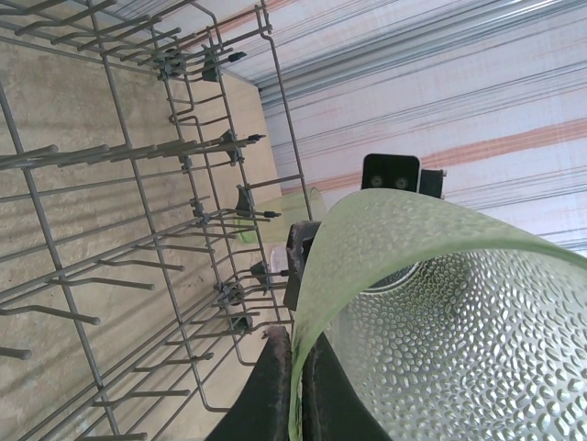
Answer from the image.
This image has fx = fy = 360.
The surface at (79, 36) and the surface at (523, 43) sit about 0.752 meters from each other.
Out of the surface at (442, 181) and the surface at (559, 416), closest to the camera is the surface at (559, 416).
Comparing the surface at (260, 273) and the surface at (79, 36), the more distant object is the surface at (260, 273).
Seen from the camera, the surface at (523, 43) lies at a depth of 0.680 meters.
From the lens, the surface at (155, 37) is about 0.432 meters away.
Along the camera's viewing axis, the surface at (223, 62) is 0.464 meters out.
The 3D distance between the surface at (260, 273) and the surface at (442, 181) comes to 0.302 meters.
